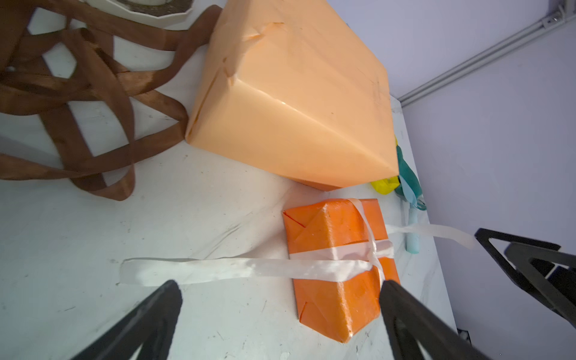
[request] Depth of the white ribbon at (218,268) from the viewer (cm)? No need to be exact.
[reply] 22
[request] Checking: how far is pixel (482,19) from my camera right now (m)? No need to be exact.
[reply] 0.50
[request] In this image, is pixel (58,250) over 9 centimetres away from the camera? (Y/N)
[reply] Y
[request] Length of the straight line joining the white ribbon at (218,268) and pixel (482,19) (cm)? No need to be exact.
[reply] 78
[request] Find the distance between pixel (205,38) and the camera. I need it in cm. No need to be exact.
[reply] 27
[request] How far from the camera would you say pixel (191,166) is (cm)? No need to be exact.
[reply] 23
